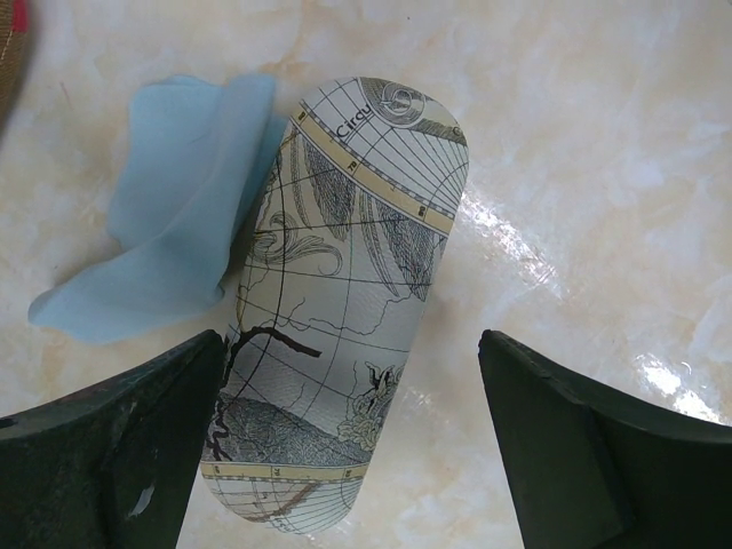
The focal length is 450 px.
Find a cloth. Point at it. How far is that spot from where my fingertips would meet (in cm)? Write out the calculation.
Where the fingertips would meet: pixel (354, 339), depth ≈ 14.9 cm
Cloth: pixel (204, 140), depth ≈ 15.8 cm
Forward = object depth - fingertip depth = 15.8 - 14.9 = 0.9 cm
Right of the fingertips ≈ -5.4 cm
Down from the fingertips ≈ -6.9 cm
Straight-line distance = √(forward² + right² + down²) = √(0.9² + (-5.4)² + (-6.9)²) = 8.8 cm
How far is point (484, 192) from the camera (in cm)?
16.9
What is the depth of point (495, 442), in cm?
18.9
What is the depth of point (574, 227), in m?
0.172
